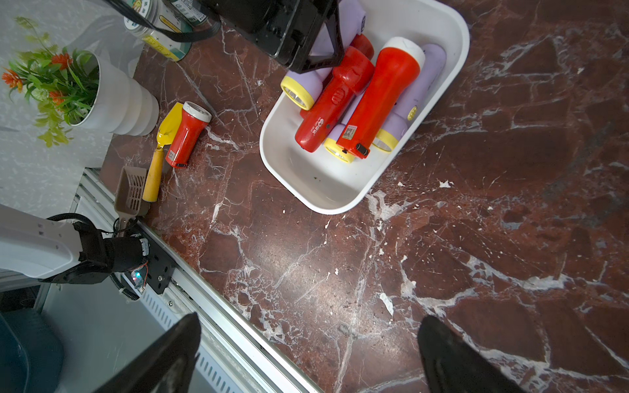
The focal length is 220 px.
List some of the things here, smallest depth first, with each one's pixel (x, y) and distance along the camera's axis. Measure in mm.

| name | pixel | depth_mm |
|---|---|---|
| red flashlight | [400, 61] | 227 |
| red flashlight | [355, 70] | 254 |
| purple flashlight | [411, 102] | 261 |
| purple flashlight | [330, 143] | 287 |
| white plastic bin | [326, 184] | 330 |
| potted plant | [79, 88] | 368 |
| red flashlight | [195, 118] | 396 |
| yellow trowel | [168, 128] | 437 |

